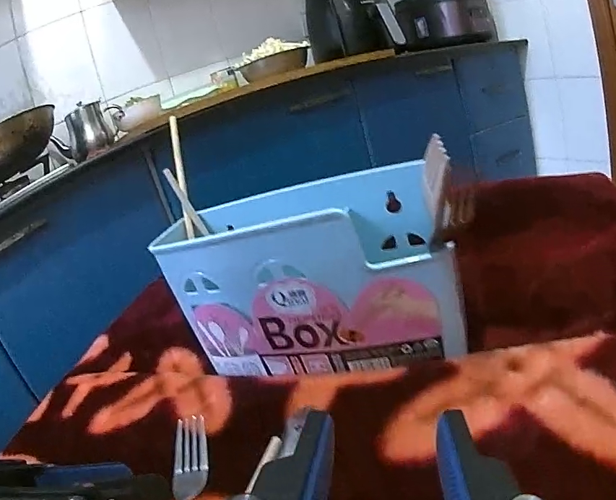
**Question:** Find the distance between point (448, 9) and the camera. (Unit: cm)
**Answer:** approx. 120.3 cm

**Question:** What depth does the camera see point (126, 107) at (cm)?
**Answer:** approx. 91.6 cm

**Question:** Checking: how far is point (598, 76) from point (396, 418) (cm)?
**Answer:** approx. 140.4 cm

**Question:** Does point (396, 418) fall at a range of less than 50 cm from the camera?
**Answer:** yes

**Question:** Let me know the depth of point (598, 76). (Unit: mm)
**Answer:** approx. 1113 mm

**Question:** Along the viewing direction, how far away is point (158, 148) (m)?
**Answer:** approx. 0.741 m

